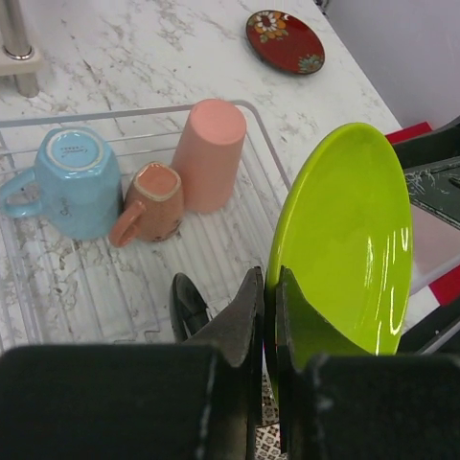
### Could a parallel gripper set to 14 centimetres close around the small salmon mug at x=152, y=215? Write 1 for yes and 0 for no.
1

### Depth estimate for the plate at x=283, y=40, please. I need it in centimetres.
It's 70.9 centimetres away.

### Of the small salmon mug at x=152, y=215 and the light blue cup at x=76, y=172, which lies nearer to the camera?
The light blue cup is closest.

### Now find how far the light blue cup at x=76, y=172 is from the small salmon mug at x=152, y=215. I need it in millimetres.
~87 millimetres

